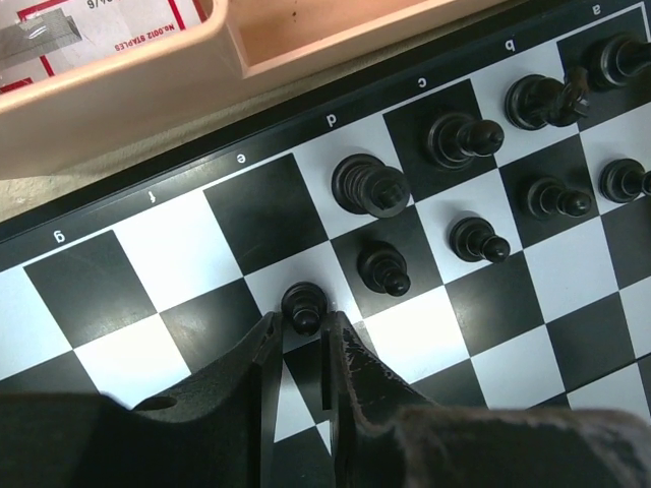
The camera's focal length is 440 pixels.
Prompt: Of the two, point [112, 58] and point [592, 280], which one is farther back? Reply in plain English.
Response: Depth comparison of point [112, 58] and point [592, 280]: the farther is point [592, 280].

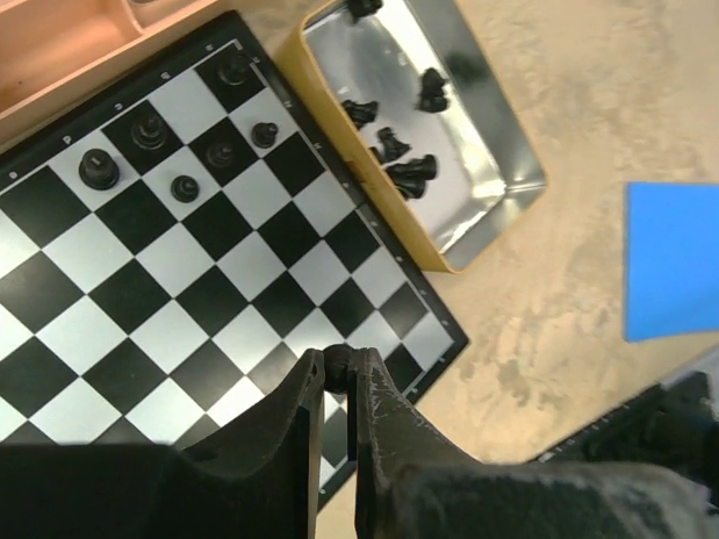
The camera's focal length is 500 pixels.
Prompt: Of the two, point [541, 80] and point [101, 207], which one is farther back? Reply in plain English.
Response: Depth comparison of point [541, 80] and point [101, 207]: the farther is point [541, 80].

